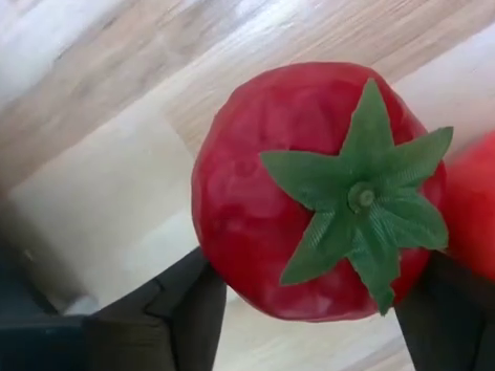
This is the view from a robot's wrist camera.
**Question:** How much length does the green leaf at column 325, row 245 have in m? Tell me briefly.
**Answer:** 0.016 m, roughly.

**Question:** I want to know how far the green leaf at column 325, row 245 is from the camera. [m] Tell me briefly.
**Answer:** About 0.067 m from the camera.

